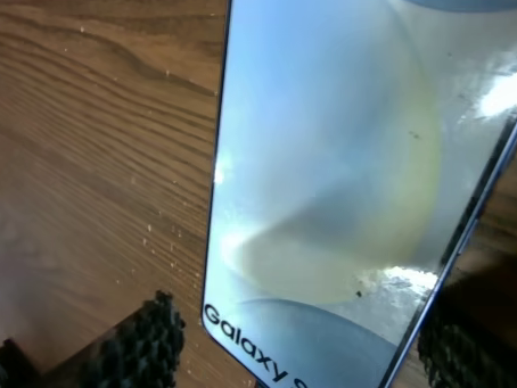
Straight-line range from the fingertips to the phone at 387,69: six centimetres.
